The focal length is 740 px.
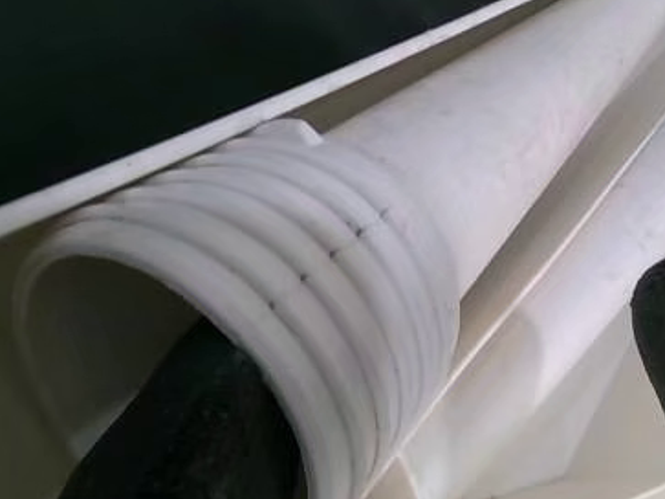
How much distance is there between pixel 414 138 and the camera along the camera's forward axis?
12.2 cm

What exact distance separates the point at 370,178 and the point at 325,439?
0.032 metres

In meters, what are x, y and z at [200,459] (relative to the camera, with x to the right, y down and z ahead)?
(-0.011, 0.018, 0.066)

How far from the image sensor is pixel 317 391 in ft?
0.253

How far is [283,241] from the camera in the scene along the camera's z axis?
0.078 meters

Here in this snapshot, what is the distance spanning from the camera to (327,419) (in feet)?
0.257

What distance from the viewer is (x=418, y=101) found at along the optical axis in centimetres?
13.7

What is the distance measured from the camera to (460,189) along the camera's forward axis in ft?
0.380

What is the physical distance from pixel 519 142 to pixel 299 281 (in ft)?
0.254

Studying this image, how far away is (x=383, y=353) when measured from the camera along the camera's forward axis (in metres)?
0.083

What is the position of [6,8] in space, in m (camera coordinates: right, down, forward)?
(-0.059, -0.044, 0.139)

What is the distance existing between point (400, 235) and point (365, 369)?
17 mm

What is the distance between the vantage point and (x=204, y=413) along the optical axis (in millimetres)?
68

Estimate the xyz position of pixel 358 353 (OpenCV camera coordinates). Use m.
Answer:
(0.003, 0.011, 0.080)

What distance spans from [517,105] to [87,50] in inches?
3.38

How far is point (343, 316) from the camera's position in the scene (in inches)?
3.11

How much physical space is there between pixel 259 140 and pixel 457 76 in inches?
2.69
